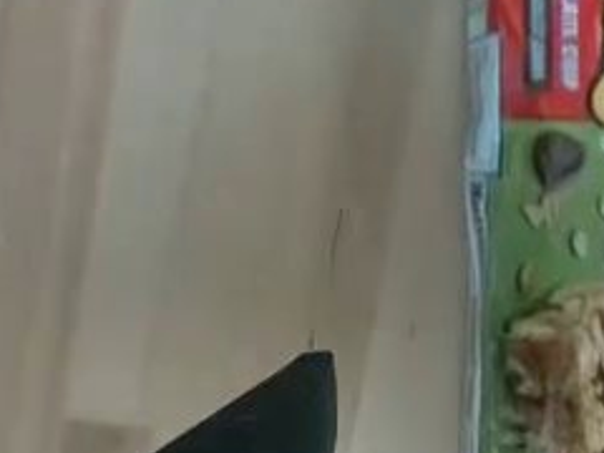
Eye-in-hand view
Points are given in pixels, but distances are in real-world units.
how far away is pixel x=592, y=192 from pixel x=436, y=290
around 31 mm
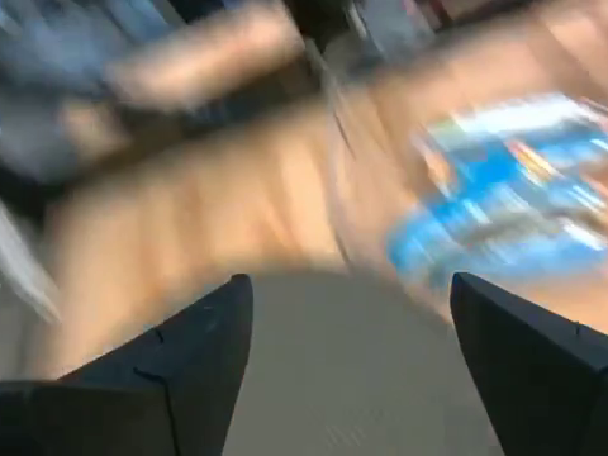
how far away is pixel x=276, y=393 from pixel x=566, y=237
around 230 mm
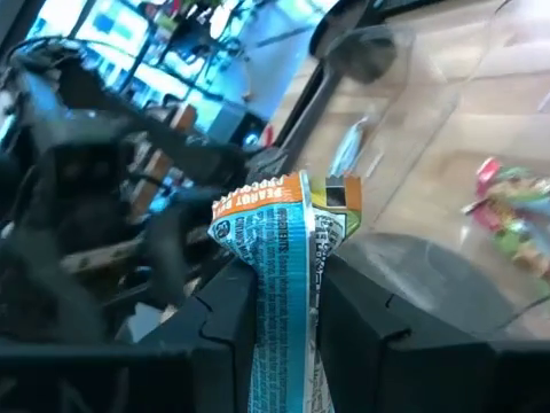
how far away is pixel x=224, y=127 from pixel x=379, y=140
around 1599 mm
